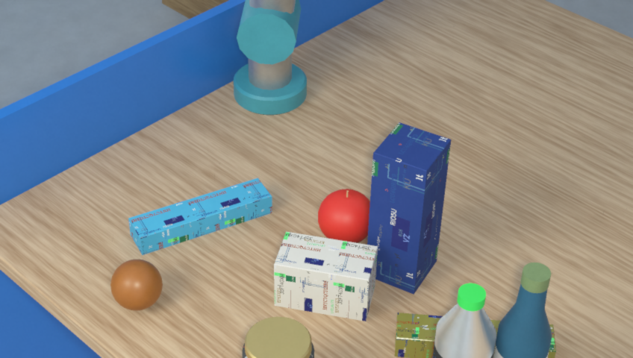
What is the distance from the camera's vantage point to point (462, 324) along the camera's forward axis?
1189 mm

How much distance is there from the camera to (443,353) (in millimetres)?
1212

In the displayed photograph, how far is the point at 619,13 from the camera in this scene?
3544 mm

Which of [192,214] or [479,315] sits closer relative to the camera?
[479,315]

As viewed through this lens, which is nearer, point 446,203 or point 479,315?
point 479,315

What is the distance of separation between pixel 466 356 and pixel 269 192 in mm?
517

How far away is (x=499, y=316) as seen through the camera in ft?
4.701

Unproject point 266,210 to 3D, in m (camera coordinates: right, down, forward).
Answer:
(-0.073, 0.046, 1.576)

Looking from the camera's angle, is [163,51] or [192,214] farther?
[163,51]

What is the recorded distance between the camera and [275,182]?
5.382 ft

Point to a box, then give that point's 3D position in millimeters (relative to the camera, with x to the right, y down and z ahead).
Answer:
(325, 276), at (11, 123, 1386)

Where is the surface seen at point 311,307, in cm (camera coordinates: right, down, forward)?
(-0.6, 16.8, 142.7)

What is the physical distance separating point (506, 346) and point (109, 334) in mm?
510

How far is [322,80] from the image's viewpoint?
6.086 feet

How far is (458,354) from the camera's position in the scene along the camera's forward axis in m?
1.197

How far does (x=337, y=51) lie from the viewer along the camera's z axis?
75.87 inches

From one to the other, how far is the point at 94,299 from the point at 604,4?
8.467ft

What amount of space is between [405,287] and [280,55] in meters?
0.454
